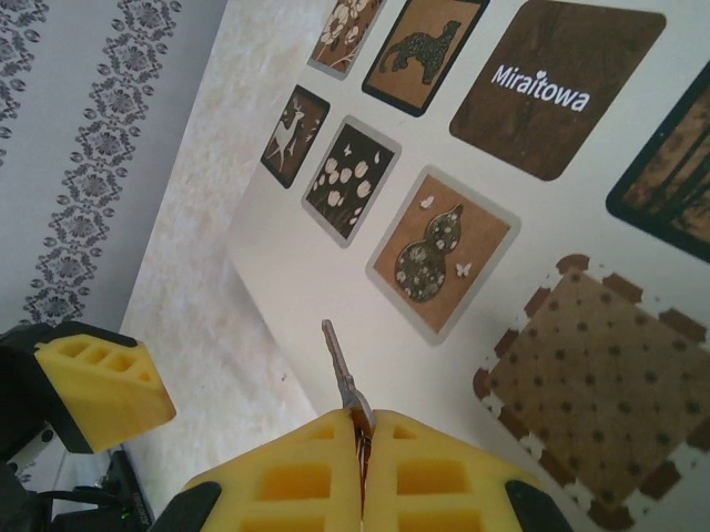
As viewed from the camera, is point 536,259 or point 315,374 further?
point 315,374

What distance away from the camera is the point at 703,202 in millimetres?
77

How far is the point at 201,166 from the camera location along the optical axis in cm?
50.0

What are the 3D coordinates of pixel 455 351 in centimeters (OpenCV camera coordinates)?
(2.5, 2.0, 10.8)

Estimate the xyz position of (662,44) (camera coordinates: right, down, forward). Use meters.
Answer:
(0.062, -0.046, 0.087)

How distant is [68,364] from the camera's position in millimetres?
182

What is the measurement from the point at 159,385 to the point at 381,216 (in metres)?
0.118

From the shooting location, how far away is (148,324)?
517 mm

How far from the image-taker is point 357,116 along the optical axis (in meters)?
0.158

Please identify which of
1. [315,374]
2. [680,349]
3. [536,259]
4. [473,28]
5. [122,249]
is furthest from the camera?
[122,249]

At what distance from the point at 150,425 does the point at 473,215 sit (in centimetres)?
16.2

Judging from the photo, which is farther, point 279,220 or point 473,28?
point 279,220

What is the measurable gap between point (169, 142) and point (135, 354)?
0.521 metres

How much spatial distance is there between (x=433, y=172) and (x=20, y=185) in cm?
61.5

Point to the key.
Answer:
(342, 377)

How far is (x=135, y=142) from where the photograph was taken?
60.7 cm

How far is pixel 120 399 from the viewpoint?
0.603 ft

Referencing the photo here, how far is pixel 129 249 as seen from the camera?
63.9 centimetres
